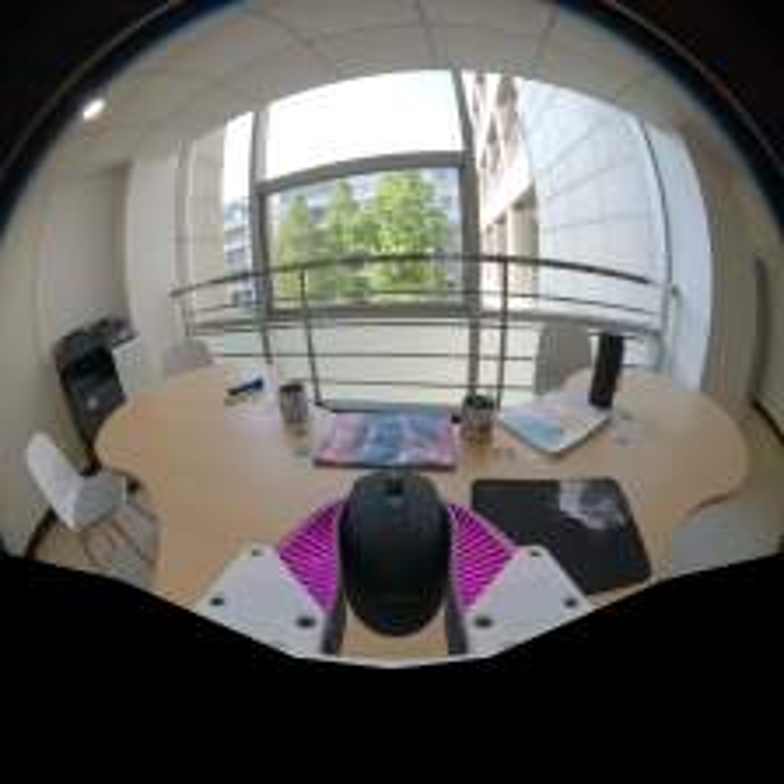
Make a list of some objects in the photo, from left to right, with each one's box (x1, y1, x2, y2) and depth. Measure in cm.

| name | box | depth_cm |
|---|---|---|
| white chair | [161, 340, 214, 378] | 151.2 |
| mug | [276, 382, 308, 424] | 71.0 |
| red and blue magazine | [315, 413, 455, 469] | 65.6 |
| mug | [462, 396, 494, 441] | 59.4 |
| black mouse pad | [472, 480, 651, 595] | 36.7 |
| white magazine | [497, 388, 612, 455] | 65.6 |
| white chair | [532, 322, 592, 396] | 137.8 |
| black bottle | [588, 332, 623, 410] | 65.5 |

